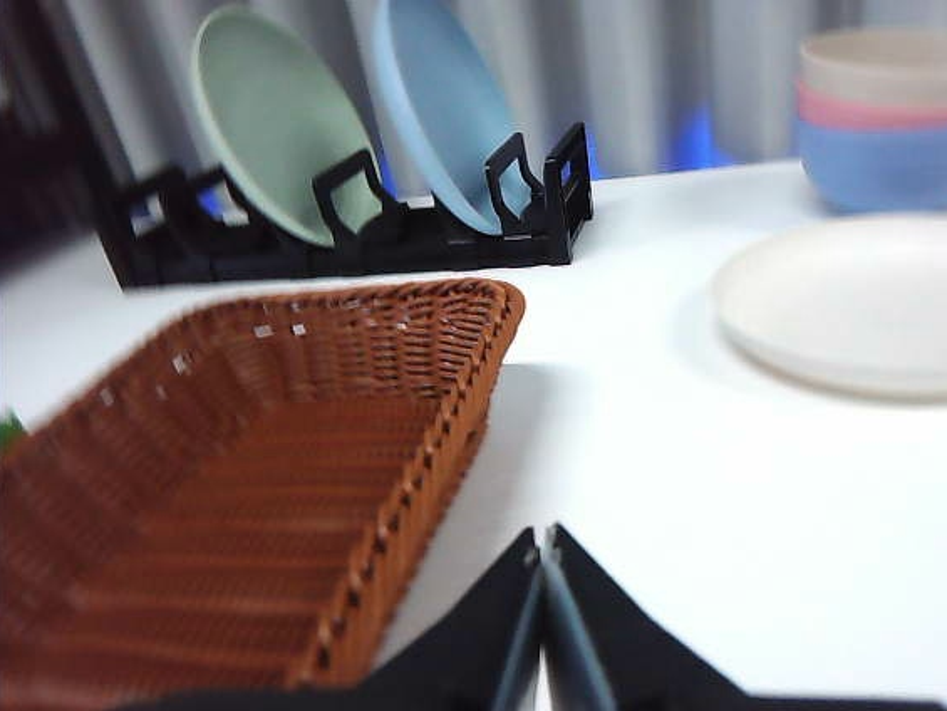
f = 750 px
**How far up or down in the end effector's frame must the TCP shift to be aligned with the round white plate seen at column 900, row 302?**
Down: 3.3 centimeters.

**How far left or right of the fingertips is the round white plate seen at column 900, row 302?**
Right: 20.3 centimeters.

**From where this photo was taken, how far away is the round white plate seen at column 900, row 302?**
43.3 centimeters.

